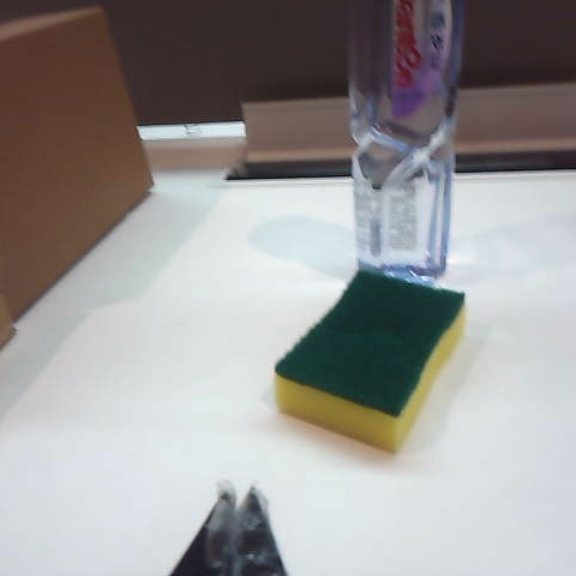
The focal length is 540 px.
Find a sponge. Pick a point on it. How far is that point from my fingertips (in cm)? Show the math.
Where the fingertips would meet: at (242, 498), depth ≈ 9.6 cm
Sponge: at (357, 377), depth ≈ 26.8 cm
Forward = object depth − fingertip depth = 26.8 − 9.6 = 17.2 cm
Right of the fingertips ≈ 4.0 cm
Down from the fingertips ≈ 0.8 cm
Total distance = √(forward² + right² + down²) = √(17.2² + 4.0² + 0.8²) = 17.7 cm
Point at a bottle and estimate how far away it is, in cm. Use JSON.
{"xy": [402, 41], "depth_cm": 27.9}
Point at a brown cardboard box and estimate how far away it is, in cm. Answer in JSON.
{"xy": [24, 153], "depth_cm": 38.9}
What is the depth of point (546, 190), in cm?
47.5
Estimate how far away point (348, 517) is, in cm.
23.5
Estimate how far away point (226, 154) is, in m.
0.644
